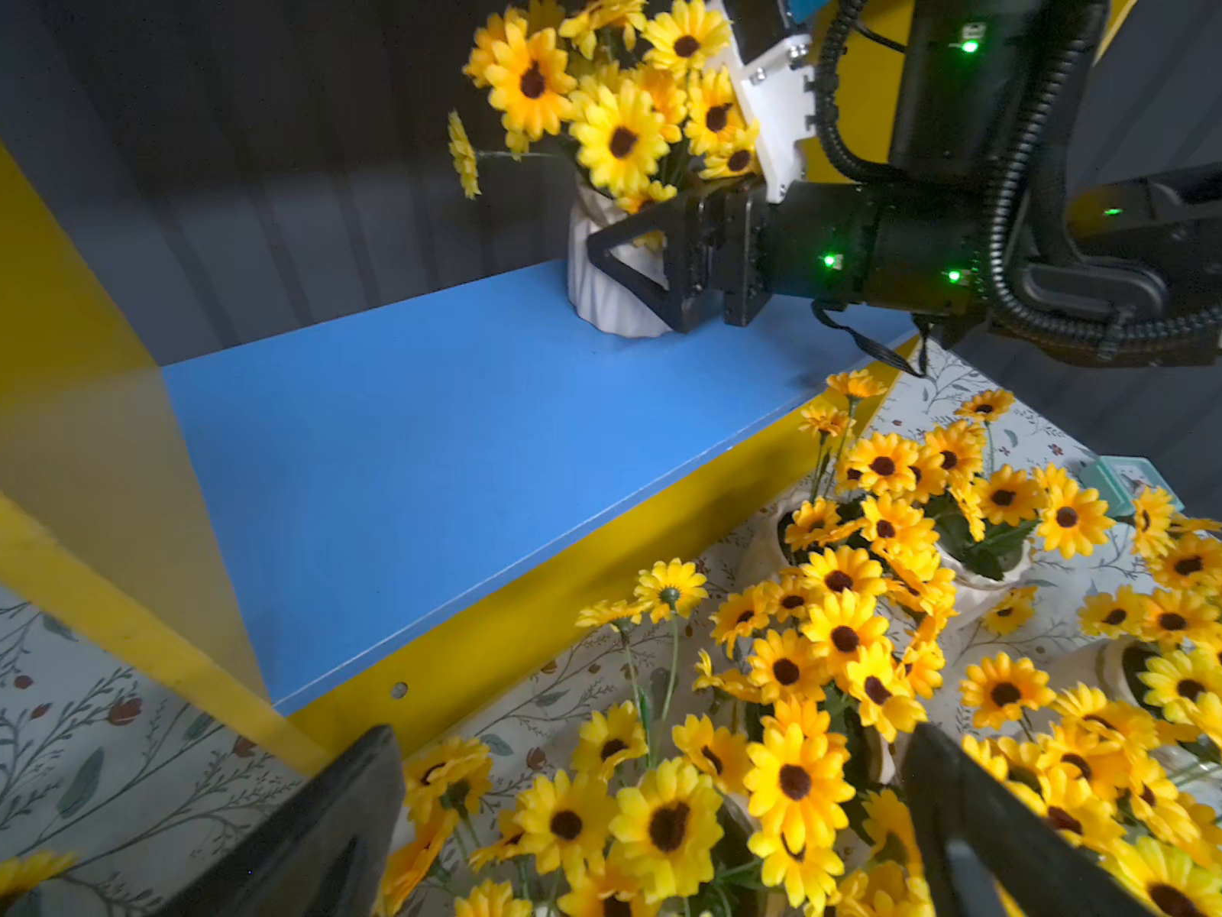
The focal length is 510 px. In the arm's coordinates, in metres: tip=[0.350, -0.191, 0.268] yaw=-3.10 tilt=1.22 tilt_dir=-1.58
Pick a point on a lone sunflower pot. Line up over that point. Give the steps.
Lone sunflower pot: pixel (607, 306)
Spot straight below the gripper: (608, 846)
Offset right in the picture ≈ -0.016 m
Offset up in the picture ≈ 0.274 m
Picture right, in the arm's axes = (cos(yaw), sin(yaw)) = (cos(-3.10), sin(-3.10)) = (-0.999, -0.042)
Picture up, in the arm's axes = (-sin(yaw), cos(yaw)) = (0.042, -0.999)
Move = offset right × picture right + offset up × picture up = -0.016 × (-0.999, -0.042) + 0.274 × (0.042, -0.999) = (0.027, -0.273) m
New position = tip + move = (0.350, -0.191) + (0.027, -0.273) = (0.377, -0.464) m
Distance to move = √(0.027² + (-0.273)²) = 0.274 m
Lined up before the move (within 0.02 m)? 0.274 ≥ 0.02, so no
